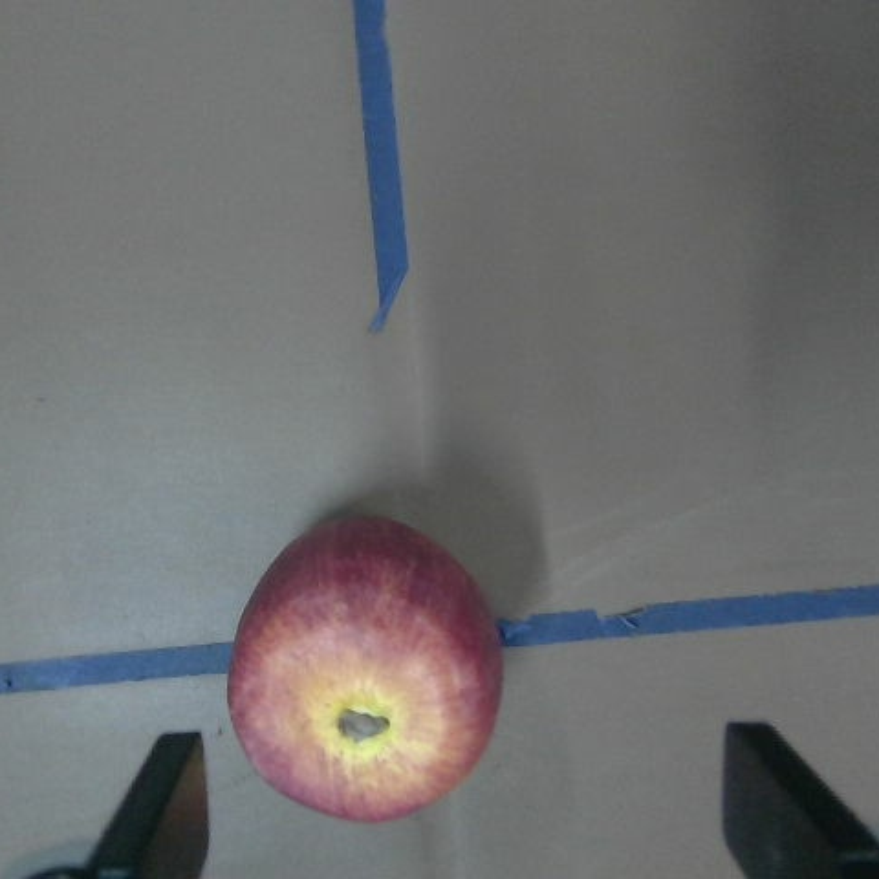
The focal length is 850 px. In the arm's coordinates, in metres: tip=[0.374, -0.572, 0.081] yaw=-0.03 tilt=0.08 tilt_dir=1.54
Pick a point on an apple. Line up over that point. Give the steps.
Apple: pixel (365, 669)
Going straight down, the gripper lands at: (446, 677)
Error right in the picture ≈ -0.019 m
Error up in the picture ≈ 0.002 m
Picture right, in the arm's axes = (cos(yaw), sin(yaw)) = (cos(-0.03), sin(-0.03)) = (1.000, -0.030)
Picture up, in the arm's axes = (-sin(yaw), cos(yaw)) = (0.030, 1.000)
Move = error right × picture right + error up × picture up = -0.019 × (1.000, -0.030) + 0.002 × (0.030, 1.000) = (-0.019, 0.003) m
Target = tip + move = (0.374, -0.572) + (-0.019, 0.003) = (0.355, -0.569) m
Distance to move = √((-0.019)² + 0.003²) = 0.019 m
Lined up to begin with (within 0.02 m)? 0.019 < 0.02, so yes
